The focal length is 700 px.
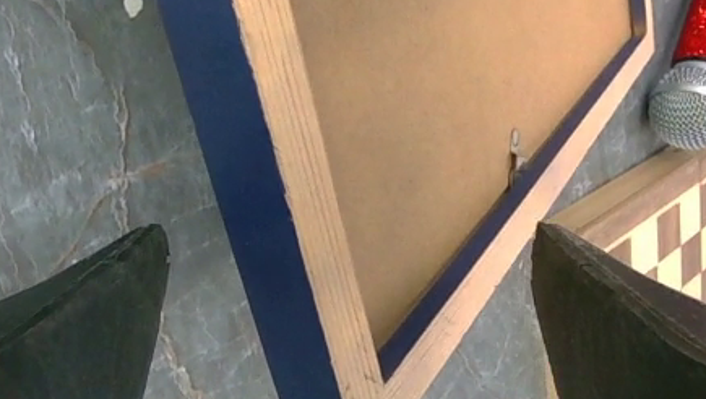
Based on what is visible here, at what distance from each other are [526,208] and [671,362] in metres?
0.16

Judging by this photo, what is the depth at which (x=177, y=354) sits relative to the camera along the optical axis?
0.824 feet

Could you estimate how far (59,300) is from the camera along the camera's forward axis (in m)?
0.10

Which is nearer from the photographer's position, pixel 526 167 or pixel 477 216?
pixel 477 216

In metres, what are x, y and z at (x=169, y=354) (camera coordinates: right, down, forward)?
(-0.064, 0.054, 0.249)

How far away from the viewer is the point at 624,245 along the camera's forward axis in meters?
0.40

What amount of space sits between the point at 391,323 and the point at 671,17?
1.180ft

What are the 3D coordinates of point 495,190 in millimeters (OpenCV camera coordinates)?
(49, -3, 240)

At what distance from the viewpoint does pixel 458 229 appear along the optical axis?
21.7 centimetres

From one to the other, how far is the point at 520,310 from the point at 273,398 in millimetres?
161

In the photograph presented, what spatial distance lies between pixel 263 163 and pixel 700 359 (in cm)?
7.9

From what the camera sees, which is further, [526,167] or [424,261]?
[526,167]

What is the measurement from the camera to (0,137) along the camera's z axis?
200 mm

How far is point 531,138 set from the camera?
27.0 centimetres

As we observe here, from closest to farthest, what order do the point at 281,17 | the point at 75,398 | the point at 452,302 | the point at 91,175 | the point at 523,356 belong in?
the point at 75,398
the point at 281,17
the point at 452,302
the point at 91,175
the point at 523,356

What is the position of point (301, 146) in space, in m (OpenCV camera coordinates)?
(-0.010, -0.010, 0.133)

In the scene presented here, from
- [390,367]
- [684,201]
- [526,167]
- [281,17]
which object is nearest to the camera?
[281,17]

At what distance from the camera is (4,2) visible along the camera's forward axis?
194mm

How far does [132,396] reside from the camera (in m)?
0.13

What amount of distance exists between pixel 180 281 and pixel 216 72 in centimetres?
13.7

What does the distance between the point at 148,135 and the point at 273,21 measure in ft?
0.39

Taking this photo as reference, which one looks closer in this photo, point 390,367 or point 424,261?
point 390,367

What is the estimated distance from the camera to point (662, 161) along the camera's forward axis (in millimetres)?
446
